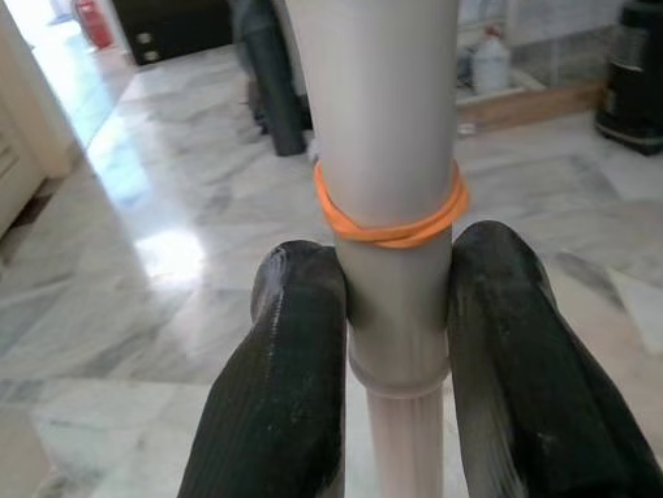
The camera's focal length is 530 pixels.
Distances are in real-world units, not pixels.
**Determine the distance from point x=414, y=51 to point x=420, y=451. A rough figure will do.**
About 4 inches.

**Need to know the nearer one: point x=388, y=270 or point x=646, y=312.**
Point x=388, y=270.

**Along the viewing direction, how far away is point x=420, y=361? A rough figure will do.**
About 4 inches.

